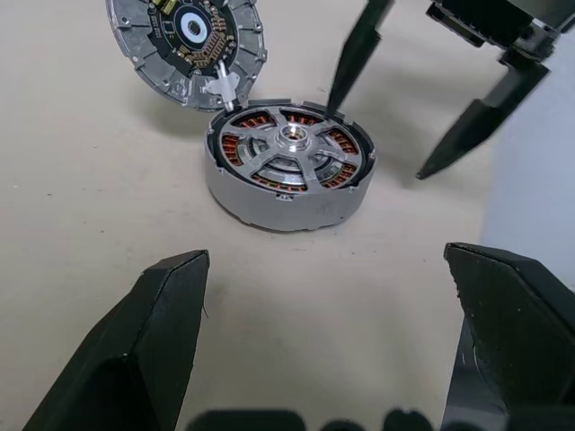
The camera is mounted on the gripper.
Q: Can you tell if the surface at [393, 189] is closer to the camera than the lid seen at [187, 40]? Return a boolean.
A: false
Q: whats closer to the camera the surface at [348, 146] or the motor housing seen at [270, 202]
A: motor housing seen at [270, 202]
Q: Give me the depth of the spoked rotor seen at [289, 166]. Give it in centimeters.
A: 17.0
